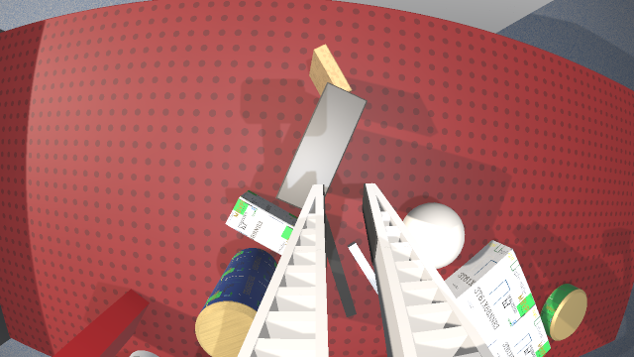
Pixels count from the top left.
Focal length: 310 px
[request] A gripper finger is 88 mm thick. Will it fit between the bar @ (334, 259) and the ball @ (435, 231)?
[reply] No
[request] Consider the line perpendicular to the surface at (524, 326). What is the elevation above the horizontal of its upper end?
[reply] Around 90°
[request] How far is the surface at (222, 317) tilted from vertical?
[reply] Around 90°
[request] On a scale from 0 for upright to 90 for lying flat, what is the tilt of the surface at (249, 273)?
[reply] Around 0°
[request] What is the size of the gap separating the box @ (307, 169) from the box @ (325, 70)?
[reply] Around 13 mm
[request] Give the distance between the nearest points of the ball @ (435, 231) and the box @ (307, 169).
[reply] Around 98 mm
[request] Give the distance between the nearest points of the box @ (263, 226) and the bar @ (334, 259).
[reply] Around 6 mm
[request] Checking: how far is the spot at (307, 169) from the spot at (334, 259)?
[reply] Around 174 mm
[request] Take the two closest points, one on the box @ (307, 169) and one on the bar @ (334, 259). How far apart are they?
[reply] Around 30 mm
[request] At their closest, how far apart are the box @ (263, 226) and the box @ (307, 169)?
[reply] Around 28 mm
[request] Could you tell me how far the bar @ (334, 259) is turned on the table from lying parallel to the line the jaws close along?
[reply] Around 74°
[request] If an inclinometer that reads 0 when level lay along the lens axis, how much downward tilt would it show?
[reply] Around 84°
